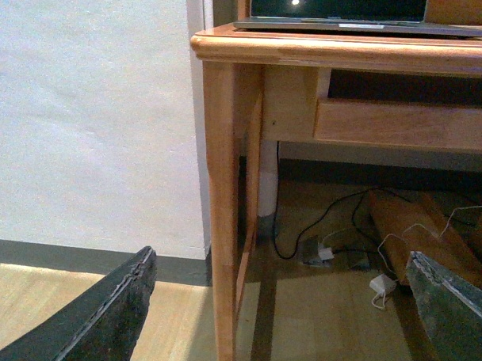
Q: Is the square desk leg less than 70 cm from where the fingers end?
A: yes
